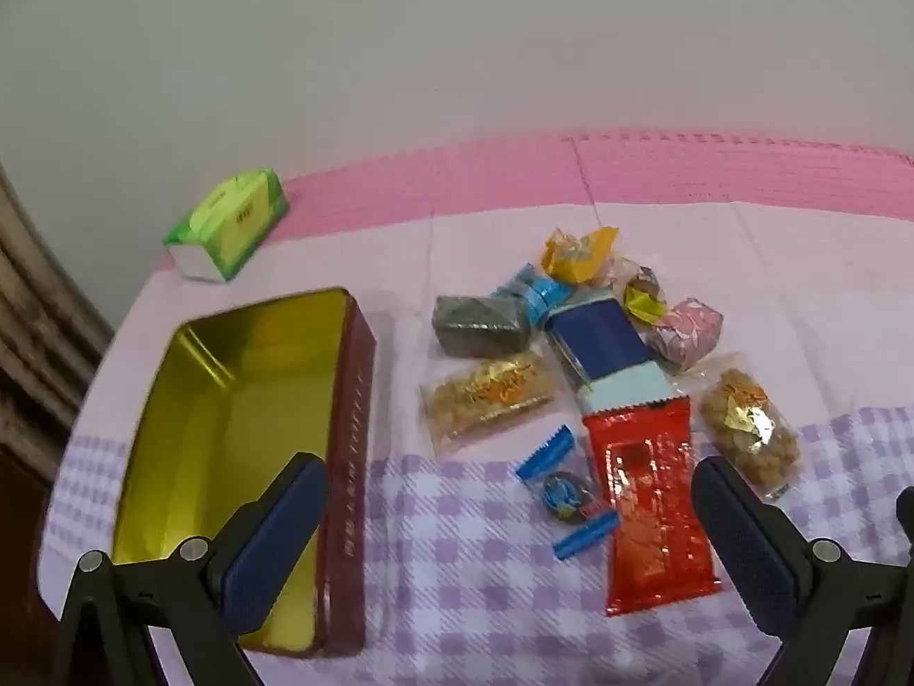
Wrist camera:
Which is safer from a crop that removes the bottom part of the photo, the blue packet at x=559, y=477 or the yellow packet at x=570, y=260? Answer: The yellow packet.
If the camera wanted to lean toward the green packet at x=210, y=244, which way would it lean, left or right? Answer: Left.
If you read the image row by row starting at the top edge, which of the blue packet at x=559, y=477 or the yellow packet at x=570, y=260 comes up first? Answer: The yellow packet.
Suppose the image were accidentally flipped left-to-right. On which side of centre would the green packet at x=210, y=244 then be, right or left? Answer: Right.
